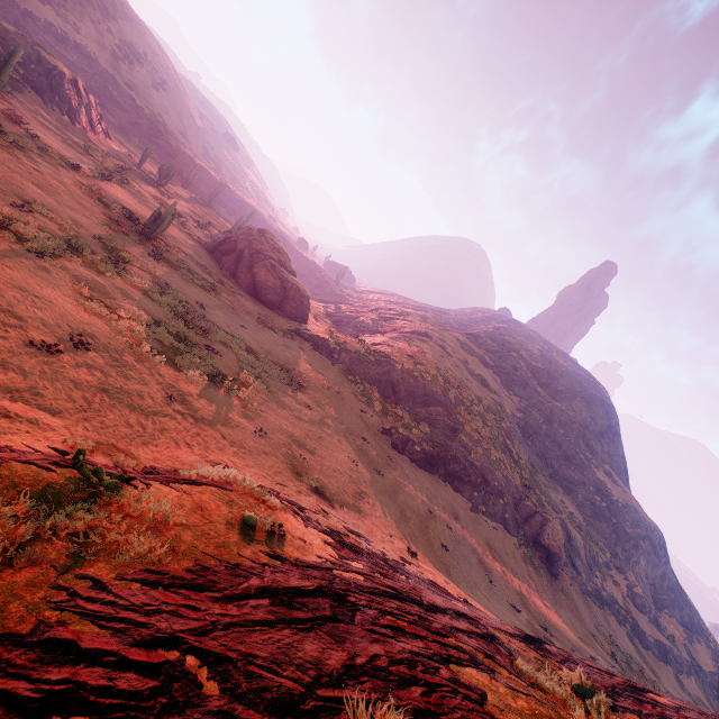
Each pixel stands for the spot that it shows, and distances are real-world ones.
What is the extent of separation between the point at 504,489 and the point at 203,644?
31.3 metres

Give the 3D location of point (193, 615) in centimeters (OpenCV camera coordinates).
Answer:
(-159, 245, 345)

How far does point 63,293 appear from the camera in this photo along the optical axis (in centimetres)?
1187

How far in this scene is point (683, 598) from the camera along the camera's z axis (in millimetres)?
46781

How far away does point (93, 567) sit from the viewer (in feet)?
12.4

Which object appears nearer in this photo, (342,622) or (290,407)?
(342,622)

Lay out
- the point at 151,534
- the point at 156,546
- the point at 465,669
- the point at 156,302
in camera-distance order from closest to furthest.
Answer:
1. the point at 465,669
2. the point at 156,546
3. the point at 151,534
4. the point at 156,302

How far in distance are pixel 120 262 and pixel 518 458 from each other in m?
37.3

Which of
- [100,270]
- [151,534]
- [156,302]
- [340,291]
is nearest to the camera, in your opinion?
[151,534]

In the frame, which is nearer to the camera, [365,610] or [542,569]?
[365,610]

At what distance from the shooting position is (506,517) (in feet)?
92.5

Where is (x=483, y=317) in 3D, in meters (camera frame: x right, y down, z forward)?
(26.70, -9.06, 77.31)

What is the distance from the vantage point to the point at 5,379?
25.8 ft

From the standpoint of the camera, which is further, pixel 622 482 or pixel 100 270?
pixel 622 482

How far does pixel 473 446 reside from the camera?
30.5 metres

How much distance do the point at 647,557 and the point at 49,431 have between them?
2356 inches

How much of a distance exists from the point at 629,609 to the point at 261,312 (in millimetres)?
44055

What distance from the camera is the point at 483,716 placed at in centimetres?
283

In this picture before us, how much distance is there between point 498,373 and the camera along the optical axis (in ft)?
172

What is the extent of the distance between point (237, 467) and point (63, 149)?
2755 cm

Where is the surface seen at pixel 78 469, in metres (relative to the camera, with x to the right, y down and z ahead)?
(-3.40, 1.32, 4.34)

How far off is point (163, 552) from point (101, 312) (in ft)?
36.8

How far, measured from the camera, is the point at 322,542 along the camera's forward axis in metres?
7.12
